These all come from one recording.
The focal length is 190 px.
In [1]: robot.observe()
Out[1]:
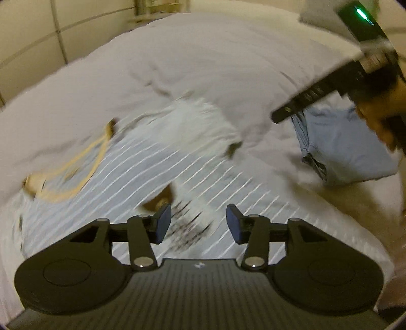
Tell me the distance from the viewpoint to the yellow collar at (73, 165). Around 31.4 centimeters.
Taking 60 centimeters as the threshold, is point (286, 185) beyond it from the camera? No.
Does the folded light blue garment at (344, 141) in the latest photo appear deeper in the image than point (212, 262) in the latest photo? Yes.
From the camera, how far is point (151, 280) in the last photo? Around 5.4 centimeters.
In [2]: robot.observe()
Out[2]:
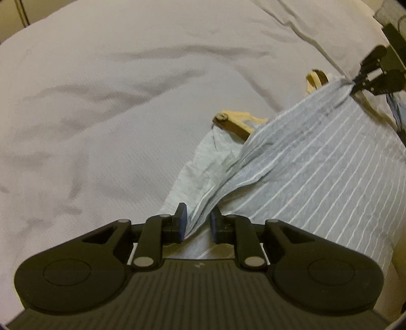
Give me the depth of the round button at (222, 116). Around 20.4 centimeters.
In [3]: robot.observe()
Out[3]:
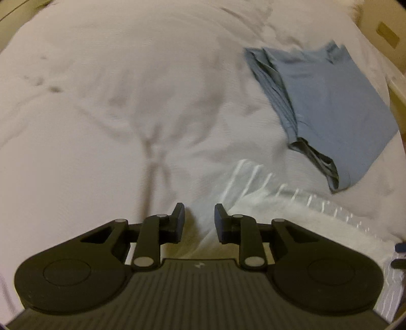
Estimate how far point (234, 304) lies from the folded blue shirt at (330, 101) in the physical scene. Around 26.3 centimeters.
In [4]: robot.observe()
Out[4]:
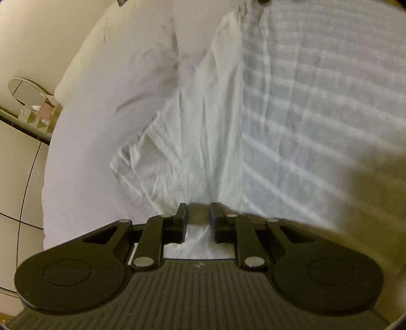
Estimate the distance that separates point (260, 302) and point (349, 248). Around 7.0 centimeters.
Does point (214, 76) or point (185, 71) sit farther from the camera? Point (185, 71).
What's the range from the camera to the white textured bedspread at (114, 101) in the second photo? Around 21.7 centimeters.
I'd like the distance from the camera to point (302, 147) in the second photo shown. Around 21.0 centimeters.
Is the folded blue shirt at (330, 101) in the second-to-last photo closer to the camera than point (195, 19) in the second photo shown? Yes.
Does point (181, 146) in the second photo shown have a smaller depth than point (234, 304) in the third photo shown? No.
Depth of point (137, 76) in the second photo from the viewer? Around 23.5 centimeters.
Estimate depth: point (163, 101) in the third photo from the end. Around 23.0 centimeters.
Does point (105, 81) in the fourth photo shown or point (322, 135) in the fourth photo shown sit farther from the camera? Point (105, 81) in the fourth photo shown.
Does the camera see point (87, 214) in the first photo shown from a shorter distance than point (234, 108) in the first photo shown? Yes.
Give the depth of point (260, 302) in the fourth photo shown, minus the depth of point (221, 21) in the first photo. -65.8 centimeters.
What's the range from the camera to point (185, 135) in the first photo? Around 35.2 centimeters.
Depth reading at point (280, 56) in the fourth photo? Around 13.1 centimeters.
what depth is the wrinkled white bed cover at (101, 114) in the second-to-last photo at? Around 20.4 centimeters.
